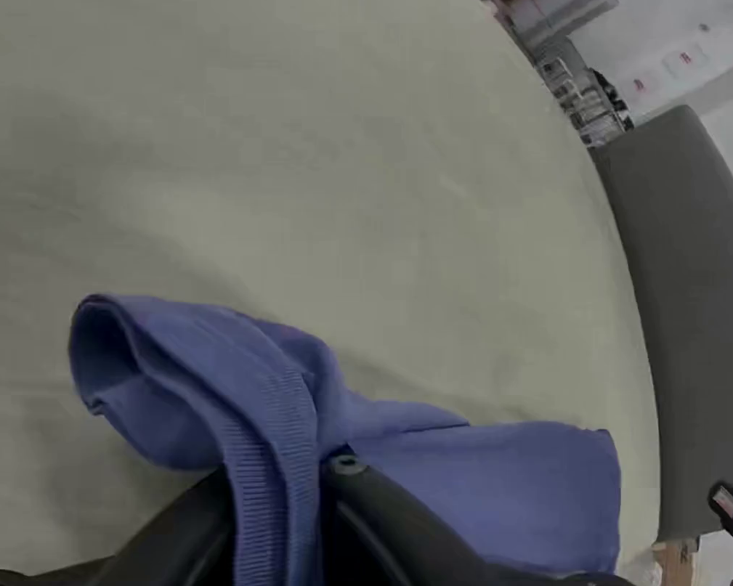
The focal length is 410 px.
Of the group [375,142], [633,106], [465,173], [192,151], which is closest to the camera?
[192,151]

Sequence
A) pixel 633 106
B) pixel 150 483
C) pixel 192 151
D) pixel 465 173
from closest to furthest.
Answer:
pixel 150 483
pixel 192 151
pixel 465 173
pixel 633 106

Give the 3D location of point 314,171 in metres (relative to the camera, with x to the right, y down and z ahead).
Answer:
(-0.030, -0.074, 0.243)

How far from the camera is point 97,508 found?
118 millimetres

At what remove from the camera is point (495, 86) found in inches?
26.71

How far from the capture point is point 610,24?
5.74 m

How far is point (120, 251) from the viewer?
14.7cm

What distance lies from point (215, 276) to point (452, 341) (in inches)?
7.40

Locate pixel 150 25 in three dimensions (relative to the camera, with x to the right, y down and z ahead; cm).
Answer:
(-11.8, -15.3, 17.9)

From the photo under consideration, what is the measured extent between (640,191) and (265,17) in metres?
1.55

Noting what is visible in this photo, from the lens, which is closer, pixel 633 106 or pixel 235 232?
pixel 235 232

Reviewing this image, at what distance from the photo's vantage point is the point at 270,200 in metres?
0.21

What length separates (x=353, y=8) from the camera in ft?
1.20

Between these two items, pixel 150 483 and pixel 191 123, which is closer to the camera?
pixel 150 483

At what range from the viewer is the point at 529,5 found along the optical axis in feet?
17.89

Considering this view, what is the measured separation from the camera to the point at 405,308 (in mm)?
271

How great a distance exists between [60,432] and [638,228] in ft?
5.36

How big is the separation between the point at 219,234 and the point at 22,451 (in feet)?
0.42

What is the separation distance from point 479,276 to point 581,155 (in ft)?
3.93

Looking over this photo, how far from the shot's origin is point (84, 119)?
0.473 feet

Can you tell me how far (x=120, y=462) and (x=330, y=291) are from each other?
13.7 cm

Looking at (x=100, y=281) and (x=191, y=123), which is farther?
(x=191, y=123)

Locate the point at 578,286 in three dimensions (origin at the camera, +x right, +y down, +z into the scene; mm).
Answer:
(354, -5, 641)
